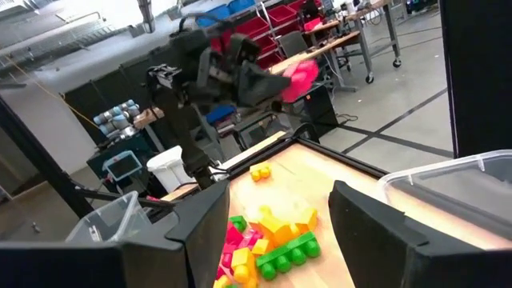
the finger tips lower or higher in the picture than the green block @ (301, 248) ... higher
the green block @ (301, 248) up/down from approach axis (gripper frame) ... 30.7cm down
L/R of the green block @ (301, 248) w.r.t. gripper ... right
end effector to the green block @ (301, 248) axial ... 30.2cm
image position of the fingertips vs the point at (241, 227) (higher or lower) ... higher
